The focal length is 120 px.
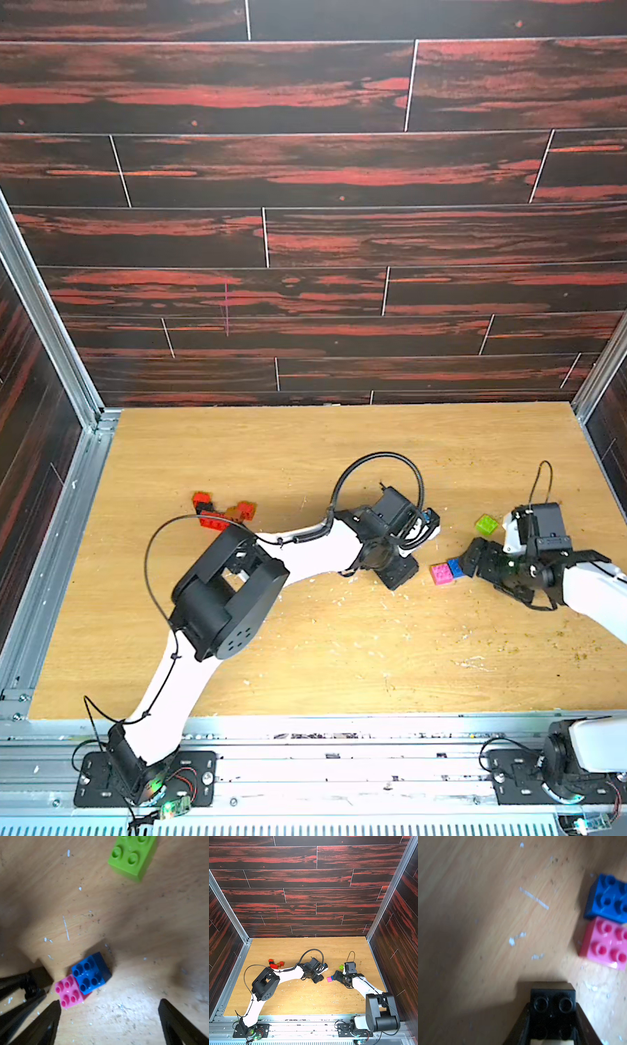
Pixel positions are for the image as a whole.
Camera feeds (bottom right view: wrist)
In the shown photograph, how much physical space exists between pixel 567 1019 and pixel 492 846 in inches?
5.73

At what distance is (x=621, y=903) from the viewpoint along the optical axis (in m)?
0.073

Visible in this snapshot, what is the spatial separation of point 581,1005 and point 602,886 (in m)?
0.093

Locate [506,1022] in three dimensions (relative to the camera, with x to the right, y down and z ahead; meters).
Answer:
(-0.012, 0.060, 0.097)

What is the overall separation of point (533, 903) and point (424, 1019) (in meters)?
0.117

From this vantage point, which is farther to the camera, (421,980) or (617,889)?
(421,980)

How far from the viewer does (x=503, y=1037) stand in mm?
96

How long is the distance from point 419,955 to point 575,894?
13.5 centimetres

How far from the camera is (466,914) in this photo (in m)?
0.110

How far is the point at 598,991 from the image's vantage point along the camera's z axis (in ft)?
0.292

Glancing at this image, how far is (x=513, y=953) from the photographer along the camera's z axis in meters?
0.102

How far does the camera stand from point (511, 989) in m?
0.099

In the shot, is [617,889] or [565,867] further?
[565,867]

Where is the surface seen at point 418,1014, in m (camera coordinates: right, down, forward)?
(-0.074, 0.051, 0.106)

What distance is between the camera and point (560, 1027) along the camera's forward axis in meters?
0.074

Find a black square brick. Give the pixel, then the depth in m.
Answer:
[552, 1004], 0.078 m

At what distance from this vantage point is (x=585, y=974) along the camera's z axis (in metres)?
0.092
